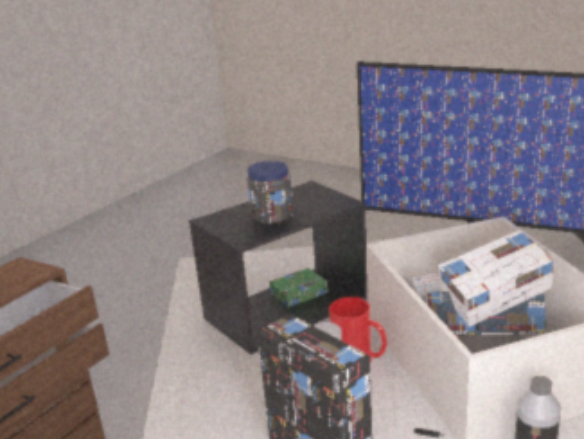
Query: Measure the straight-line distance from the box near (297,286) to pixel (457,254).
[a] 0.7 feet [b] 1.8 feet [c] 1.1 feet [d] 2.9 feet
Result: c
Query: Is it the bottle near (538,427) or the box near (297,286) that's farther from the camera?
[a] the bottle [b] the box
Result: b
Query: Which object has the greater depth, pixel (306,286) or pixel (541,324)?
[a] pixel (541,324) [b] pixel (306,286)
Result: b
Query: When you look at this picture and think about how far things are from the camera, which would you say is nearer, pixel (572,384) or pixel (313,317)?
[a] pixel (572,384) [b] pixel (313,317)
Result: a
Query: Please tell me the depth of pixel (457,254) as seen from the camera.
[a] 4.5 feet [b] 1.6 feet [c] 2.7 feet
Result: a
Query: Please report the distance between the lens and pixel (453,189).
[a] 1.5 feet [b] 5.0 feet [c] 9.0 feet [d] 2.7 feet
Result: b
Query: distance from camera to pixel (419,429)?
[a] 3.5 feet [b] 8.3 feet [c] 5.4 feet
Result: a
